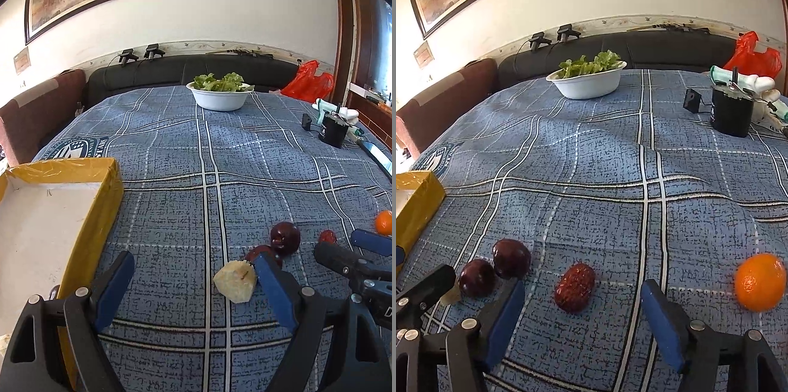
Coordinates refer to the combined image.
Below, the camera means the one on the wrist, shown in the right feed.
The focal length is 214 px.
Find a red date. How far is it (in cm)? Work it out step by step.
Location: (575, 292)
Edges: (558, 281), (591, 293)
Size in the image = √((591 − 558)² + (293 − 281)²) = 35 px
Real size ≈ 2.1 cm
Depth = focal length × real size ÷ size in the image = 214 × 2.1 ÷ 35 = 12.8 cm
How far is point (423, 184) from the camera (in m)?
0.202
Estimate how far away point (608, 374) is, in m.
0.096
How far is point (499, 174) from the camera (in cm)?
22.2
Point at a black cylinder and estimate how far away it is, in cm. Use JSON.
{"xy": [731, 111], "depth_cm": 17.5}
